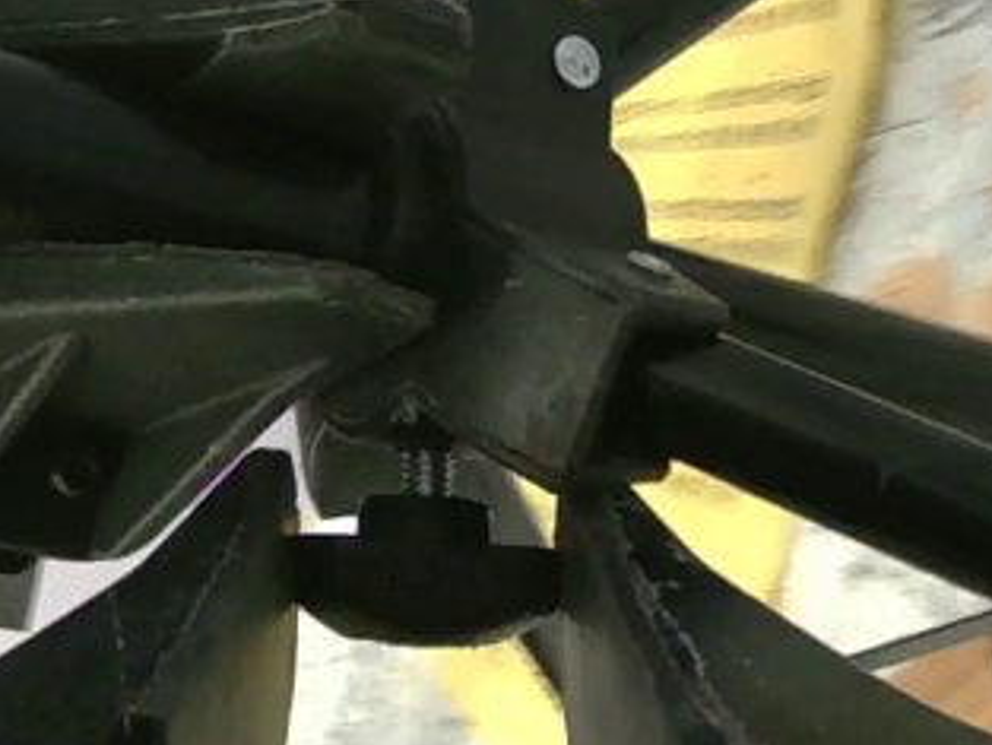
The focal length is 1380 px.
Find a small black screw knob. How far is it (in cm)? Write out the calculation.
Pixel: (426, 562)
Opposite edges: (424, 496), (424, 645)
Apparent span = 645 − 496 = 149 px
Actual span ≈ 1.5 cm
Depth = focal length × actual span ÷ apparent span = 1380 × 1.5 ÷ 149 = 13.9 cm
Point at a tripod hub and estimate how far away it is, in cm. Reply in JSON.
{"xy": [521, 264], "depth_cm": 13.4}
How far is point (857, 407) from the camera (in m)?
0.132
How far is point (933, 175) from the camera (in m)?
0.409
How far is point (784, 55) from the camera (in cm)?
47.5
